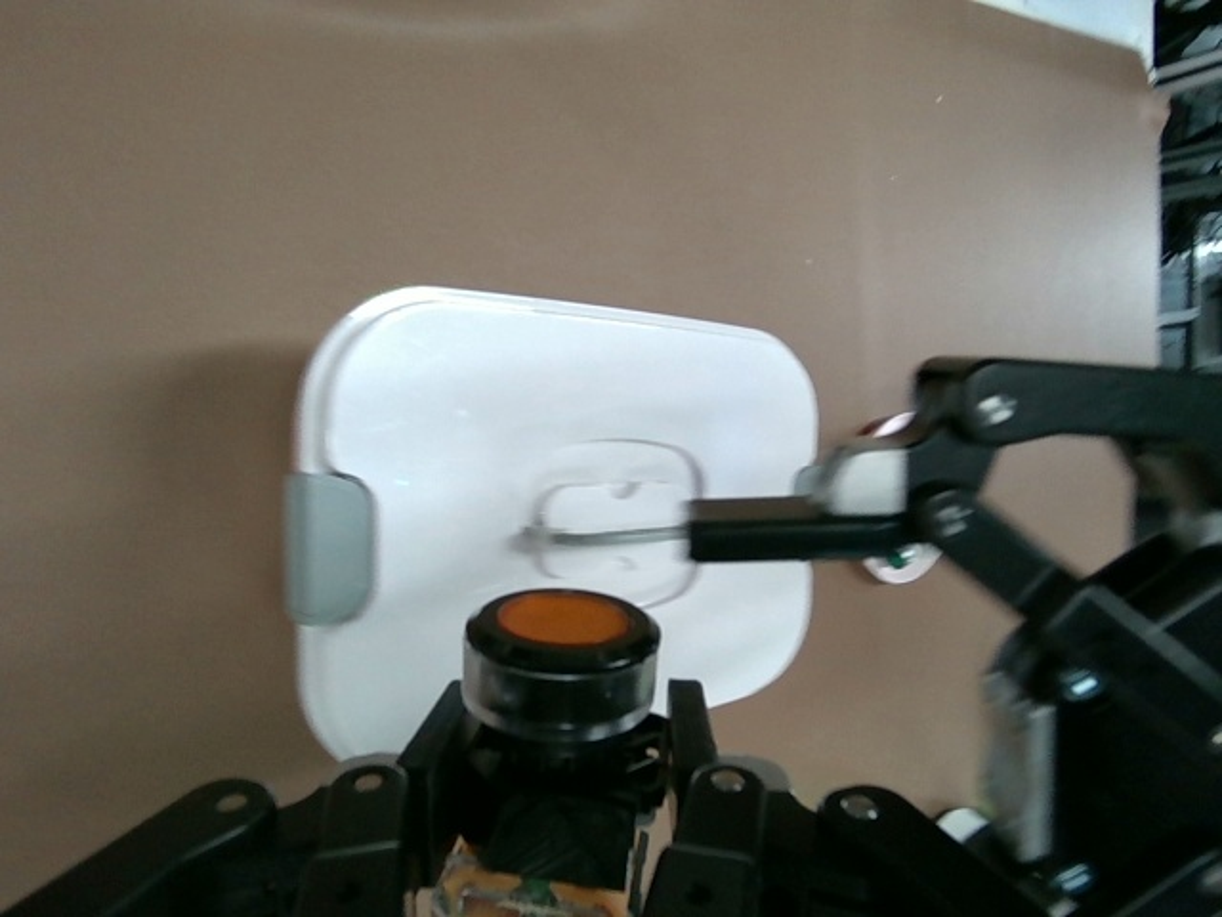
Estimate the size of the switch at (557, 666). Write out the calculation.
Physical span ≈ 3.3 cm
Endpoints: (464, 660), (655, 674)
Apparent span = √((655 − 464)² + (674 − 660)²) = 192 px
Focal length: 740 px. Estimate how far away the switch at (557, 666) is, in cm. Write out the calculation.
Distance from the camera = focal length × physical span / apparent span = 740 × 3.3 / 192 = 12.7 cm
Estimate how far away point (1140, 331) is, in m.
1.16
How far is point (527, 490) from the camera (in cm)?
38.6
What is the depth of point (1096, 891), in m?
0.21
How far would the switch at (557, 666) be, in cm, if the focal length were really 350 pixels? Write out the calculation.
Distance from the camera = focal length × physical span / apparent span = 350 × 3.3 / 192 = 6.0 cm
